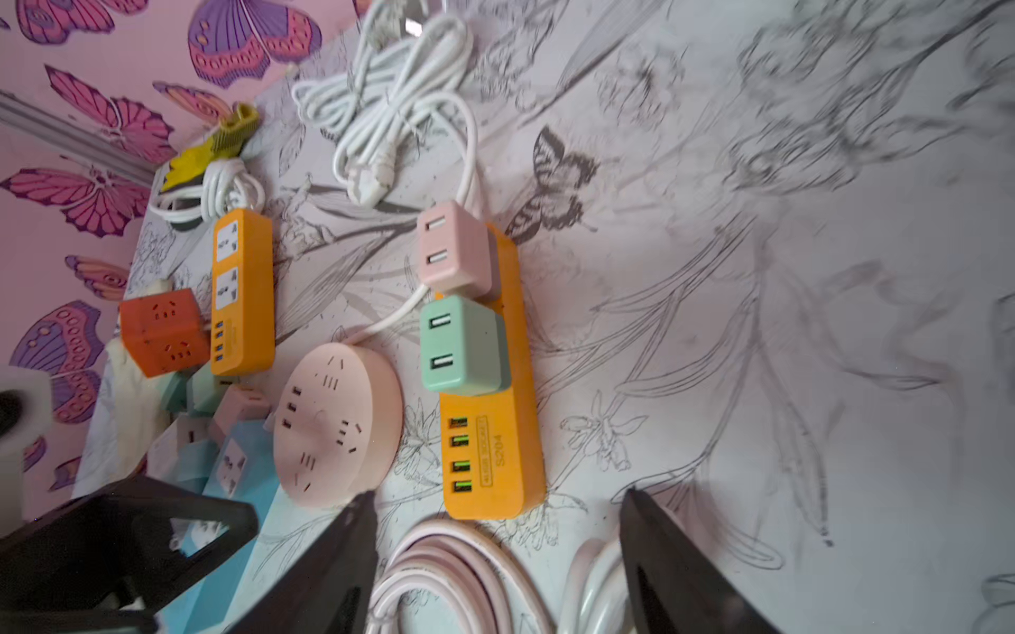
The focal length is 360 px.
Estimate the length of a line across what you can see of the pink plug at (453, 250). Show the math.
Real span ≈ 3.9 cm
Edge pixels: (420, 252), (490, 248)
Span in the image = √((490 − 420)² + (252 − 248)²) = 70 px
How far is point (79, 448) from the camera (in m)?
0.580
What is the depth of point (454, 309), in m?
0.166
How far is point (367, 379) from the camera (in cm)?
24.6
